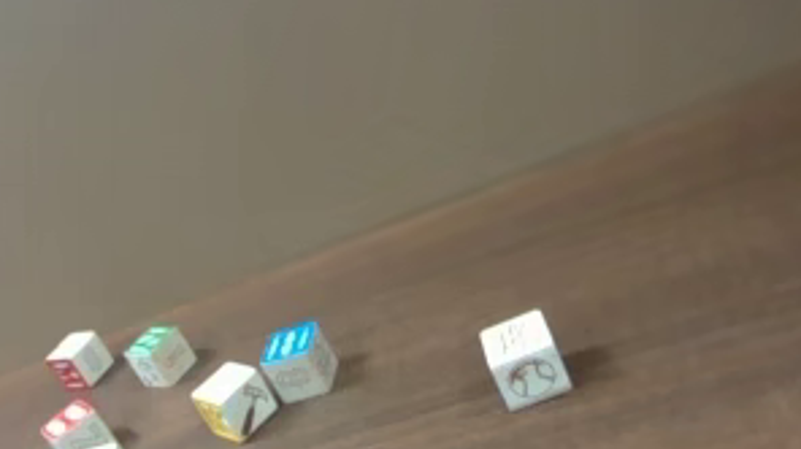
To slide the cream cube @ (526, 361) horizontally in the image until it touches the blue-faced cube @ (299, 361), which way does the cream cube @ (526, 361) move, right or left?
left
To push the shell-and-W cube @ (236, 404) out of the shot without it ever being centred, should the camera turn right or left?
right
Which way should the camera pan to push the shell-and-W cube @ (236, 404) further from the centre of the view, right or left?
right
